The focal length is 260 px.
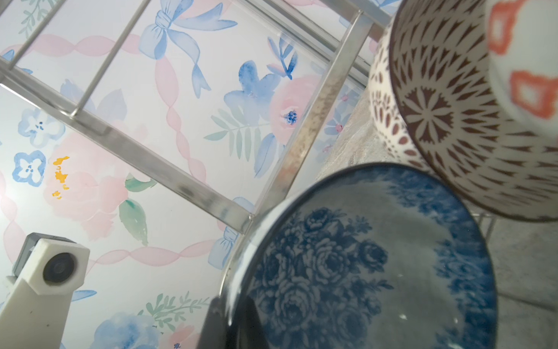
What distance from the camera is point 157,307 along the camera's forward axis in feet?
1.573

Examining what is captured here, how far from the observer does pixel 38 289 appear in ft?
0.480

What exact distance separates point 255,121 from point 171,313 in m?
0.397

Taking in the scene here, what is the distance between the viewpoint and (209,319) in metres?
0.080

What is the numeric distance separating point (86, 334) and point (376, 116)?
60.7 centimetres

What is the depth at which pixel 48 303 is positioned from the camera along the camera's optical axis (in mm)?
158

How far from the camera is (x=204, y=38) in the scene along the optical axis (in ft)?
1.551

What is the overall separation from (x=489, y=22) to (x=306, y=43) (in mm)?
458

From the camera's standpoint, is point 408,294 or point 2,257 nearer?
point 408,294

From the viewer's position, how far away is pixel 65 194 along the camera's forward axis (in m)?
0.408

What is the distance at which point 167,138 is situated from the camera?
18.16 inches

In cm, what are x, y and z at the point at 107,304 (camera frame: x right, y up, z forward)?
(-33.0, -23.5, 44.9)

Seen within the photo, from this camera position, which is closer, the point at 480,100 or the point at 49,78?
the point at 480,100

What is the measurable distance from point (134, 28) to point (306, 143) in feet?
1.511

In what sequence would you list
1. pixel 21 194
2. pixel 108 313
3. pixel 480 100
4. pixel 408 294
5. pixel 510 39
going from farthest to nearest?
pixel 108 313 → pixel 21 194 → pixel 480 100 → pixel 408 294 → pixel 510 39

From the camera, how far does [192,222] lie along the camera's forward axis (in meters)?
0.488

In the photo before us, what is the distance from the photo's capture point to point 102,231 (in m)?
0.434

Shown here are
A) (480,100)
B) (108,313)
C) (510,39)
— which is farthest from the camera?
(108,313)

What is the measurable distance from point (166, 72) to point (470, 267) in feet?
1.615

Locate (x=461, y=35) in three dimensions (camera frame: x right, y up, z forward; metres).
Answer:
(0.098, 0.073, 0.162)

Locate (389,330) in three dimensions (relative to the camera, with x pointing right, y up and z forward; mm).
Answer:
(54, -73, 145)

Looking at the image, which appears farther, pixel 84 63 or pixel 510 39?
pixel 84 63

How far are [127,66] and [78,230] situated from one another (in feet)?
0.989
